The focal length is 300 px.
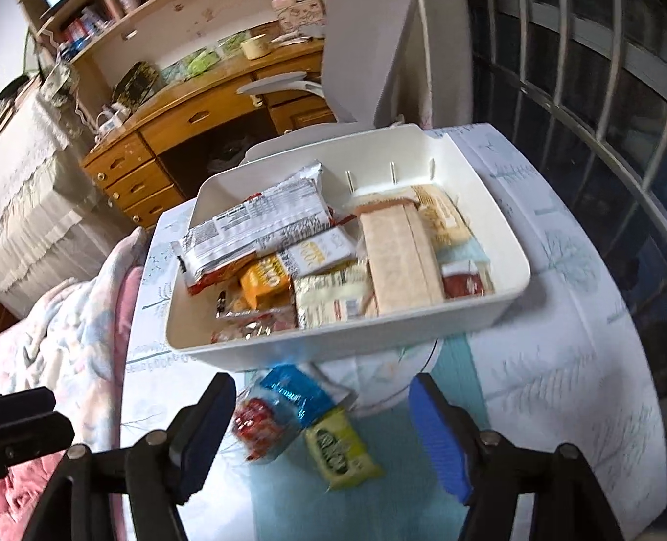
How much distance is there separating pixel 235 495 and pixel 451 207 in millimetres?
380

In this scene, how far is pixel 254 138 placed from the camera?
1465 mm

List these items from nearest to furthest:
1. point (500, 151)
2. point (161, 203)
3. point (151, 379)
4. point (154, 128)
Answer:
point (151, 379)
point (500, 151)
point (154, 128)
point (161, 203)

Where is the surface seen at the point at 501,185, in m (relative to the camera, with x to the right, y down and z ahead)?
(0.237, -0.125, 0.365)

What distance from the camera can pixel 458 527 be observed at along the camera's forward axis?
0.167 metres

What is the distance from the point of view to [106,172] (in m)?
0.963

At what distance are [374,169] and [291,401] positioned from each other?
298mm

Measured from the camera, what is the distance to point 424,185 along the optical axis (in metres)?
0.355

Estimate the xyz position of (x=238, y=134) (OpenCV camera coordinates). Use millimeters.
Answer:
(-516, -767, 1481)

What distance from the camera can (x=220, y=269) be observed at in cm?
27.7

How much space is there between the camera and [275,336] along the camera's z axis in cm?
21.5

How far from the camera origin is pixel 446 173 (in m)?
0.343

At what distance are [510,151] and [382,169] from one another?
233 mm

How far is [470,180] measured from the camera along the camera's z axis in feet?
0.906

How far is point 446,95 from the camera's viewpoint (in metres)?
0.495

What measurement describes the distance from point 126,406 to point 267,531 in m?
0.249

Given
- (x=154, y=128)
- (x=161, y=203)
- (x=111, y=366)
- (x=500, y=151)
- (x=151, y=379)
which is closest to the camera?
(x=151, y=379)

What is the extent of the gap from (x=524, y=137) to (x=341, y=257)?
567 mm

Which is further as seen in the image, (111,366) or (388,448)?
(111,366)

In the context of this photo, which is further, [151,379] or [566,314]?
[151,379]

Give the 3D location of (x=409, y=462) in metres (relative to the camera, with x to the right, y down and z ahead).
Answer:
(0.068, 0.163, 0.214)

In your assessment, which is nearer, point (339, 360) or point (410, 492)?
point (410, 492)

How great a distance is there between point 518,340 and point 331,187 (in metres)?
0.296
